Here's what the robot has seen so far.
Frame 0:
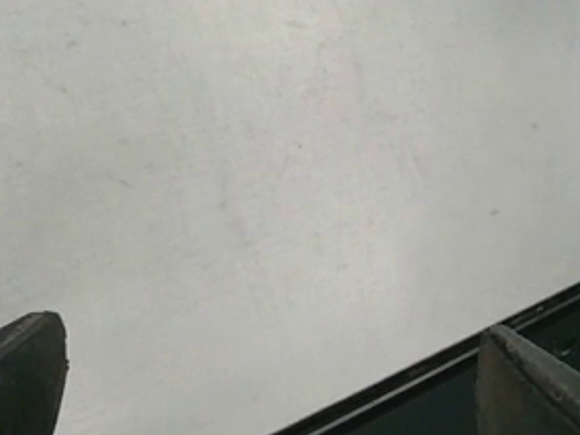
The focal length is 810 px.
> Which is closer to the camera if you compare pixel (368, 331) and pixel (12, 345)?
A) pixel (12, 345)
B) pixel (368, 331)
A
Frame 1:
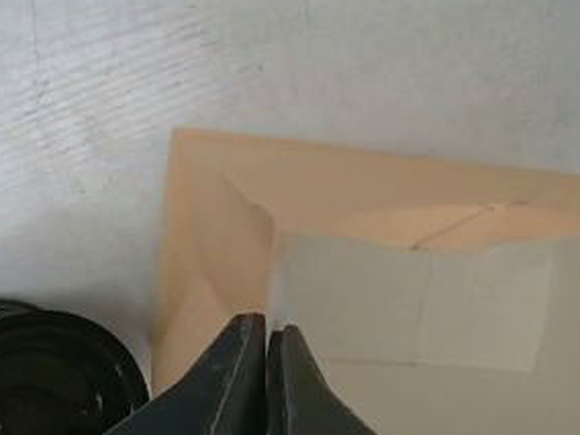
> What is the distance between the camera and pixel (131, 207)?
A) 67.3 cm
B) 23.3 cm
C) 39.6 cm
C
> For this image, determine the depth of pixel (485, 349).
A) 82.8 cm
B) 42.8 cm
B
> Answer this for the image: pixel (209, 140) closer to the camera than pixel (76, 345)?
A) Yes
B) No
B
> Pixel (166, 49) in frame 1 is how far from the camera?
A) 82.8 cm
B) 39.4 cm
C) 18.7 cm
B
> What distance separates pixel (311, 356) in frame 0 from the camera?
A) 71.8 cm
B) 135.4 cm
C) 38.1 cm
C
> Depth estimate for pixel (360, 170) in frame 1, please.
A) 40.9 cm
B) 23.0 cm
A
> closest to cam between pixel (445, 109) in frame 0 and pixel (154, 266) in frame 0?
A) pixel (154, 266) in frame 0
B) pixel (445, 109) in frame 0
A
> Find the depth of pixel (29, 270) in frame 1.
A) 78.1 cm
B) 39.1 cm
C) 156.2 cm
B
